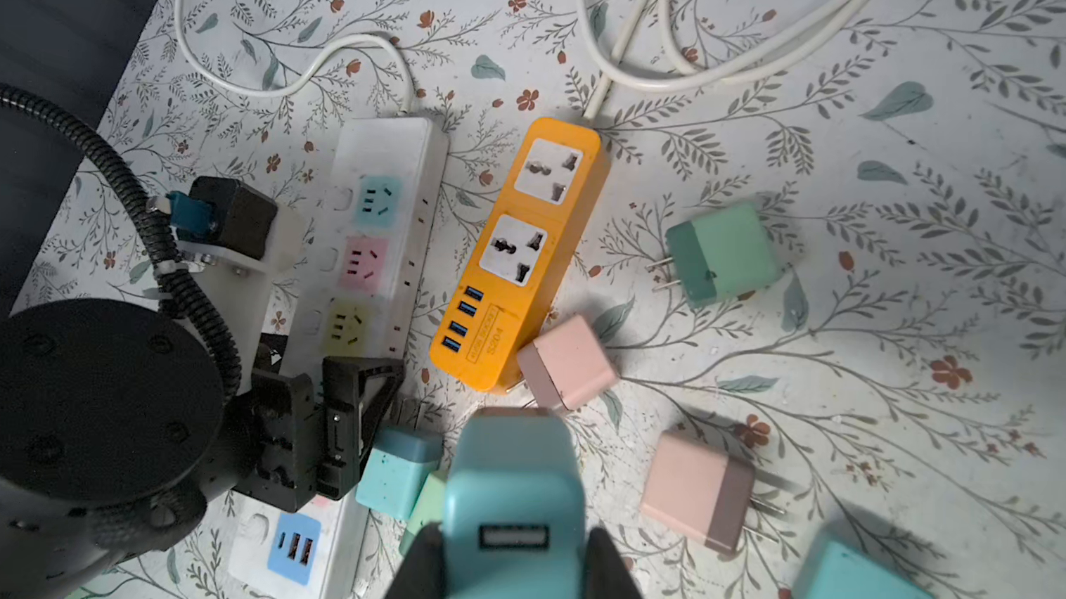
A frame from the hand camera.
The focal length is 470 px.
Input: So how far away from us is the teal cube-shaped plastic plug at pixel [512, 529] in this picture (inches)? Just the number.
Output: 3.3
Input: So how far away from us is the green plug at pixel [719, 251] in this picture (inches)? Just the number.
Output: 9.7
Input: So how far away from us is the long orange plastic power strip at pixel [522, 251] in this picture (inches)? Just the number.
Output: 11.1
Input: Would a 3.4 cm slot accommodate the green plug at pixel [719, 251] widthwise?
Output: No
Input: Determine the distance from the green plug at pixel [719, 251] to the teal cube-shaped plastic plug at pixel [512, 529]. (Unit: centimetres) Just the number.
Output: 20.1
